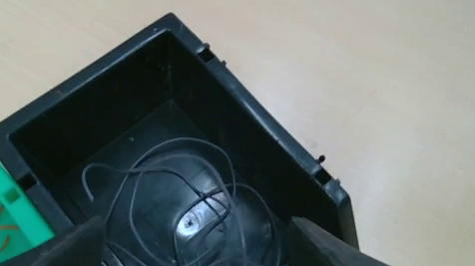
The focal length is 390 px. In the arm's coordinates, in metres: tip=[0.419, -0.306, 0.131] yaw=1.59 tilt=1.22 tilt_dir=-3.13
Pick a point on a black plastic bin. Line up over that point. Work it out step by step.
Black plastic bin: pixel (162, 87)
Going straight down, the gripper lands at: (195, 260)
Gap right in the image: about -0.023 m
Gap up in the image: about 0.109 m
Image right, in the arm's axes = (cos(yaw), sin(yaw)) = (cos(1.59), sin(1.59)) = (-0.019, 1.000)
Image up, in the arm's axes = (-sin(yaw), cos(yaw)) = (-1.000, -0.019)
Move = gap right * image right + gap up * image up = -0.023 * (-0.019, 1.000) + 0.109 * (-1.000, -0.019) = (-0.109, -0.025) m
Target = tip + move = (0.419, -0.306) + (-0.109, -0.025) = (0.310, -0.331) m
Distance to move = sqrt((-0.109)^2 + (-0.025)^2) = 0.112 m
Already lined up (within 0.02 m)? 0.112 >= 0.02, so no
